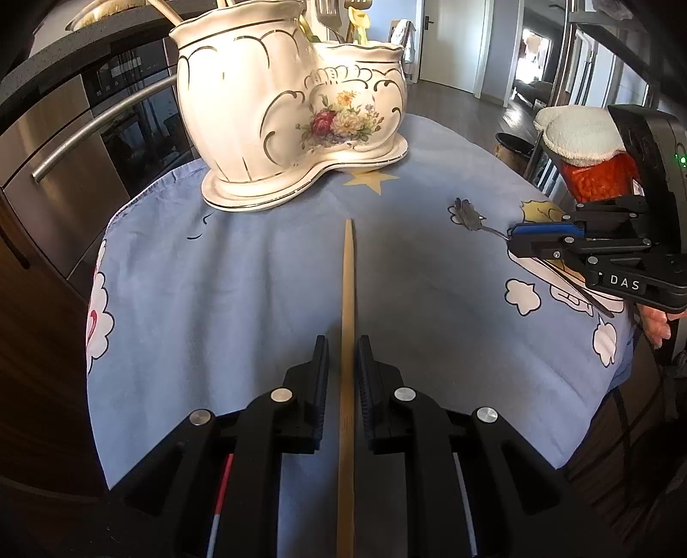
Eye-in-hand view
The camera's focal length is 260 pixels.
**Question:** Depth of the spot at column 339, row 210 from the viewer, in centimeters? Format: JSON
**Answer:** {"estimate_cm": 18.9}

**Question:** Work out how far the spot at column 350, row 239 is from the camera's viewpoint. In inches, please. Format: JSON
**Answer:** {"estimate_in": 6.7}

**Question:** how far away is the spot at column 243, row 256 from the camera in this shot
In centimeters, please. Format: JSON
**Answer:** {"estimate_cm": 16.0}

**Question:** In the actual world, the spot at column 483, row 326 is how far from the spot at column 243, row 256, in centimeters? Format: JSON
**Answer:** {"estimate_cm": 15.1}

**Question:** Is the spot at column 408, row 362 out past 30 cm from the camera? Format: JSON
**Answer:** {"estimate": false}

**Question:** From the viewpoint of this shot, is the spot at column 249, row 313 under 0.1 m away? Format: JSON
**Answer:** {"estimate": false}

